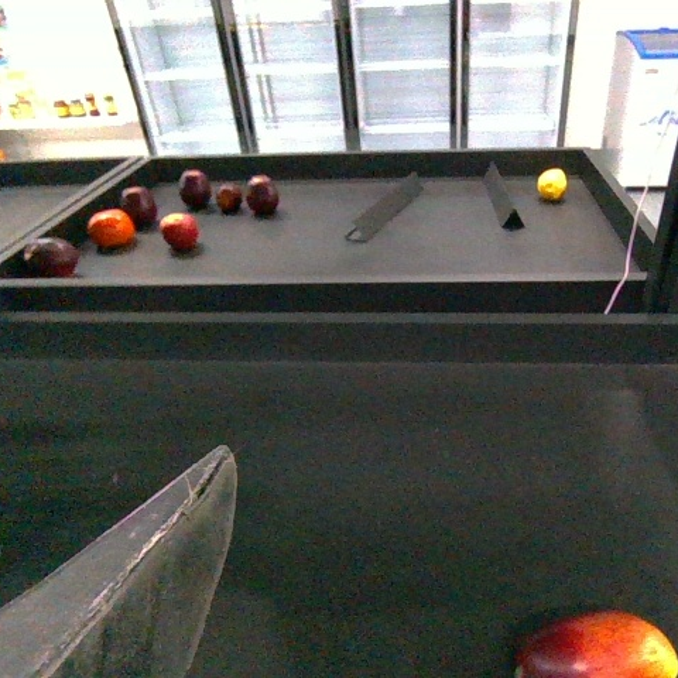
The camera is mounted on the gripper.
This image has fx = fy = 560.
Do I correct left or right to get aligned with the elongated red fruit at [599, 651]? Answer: right
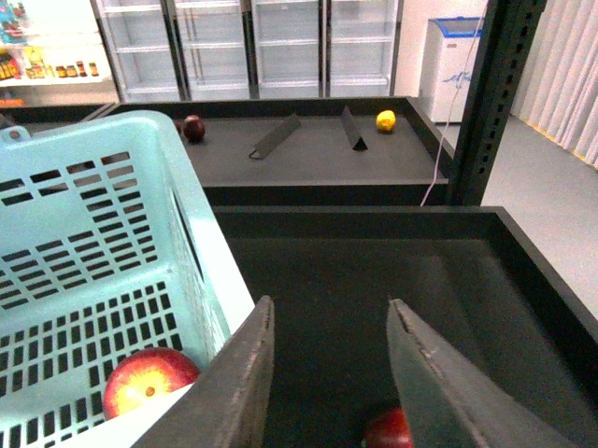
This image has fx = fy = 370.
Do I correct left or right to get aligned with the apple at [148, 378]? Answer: left
